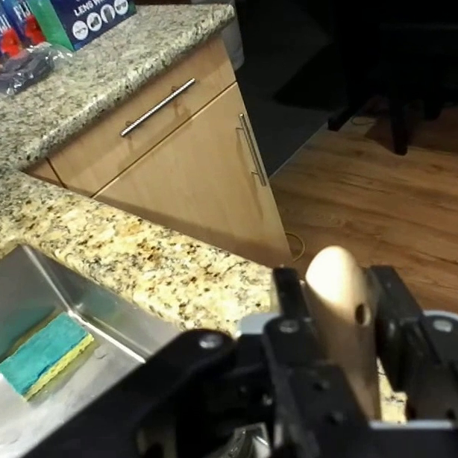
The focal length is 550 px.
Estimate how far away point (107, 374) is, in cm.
68.9
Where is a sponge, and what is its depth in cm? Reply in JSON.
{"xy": [61, 340], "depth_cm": 72.8}
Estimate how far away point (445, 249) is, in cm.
157.8
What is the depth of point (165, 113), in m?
1.075
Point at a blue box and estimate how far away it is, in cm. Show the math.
Pixel: (77, 10)
Opposite edges: (36, 17), (127, 17)
Span in the image = 127 - 36 = 91 px
Physical span ≈ 18.9 cm
Depth = focal length * physical span / span in the image = 550 * 18.9 / 91 = 114.2 cm
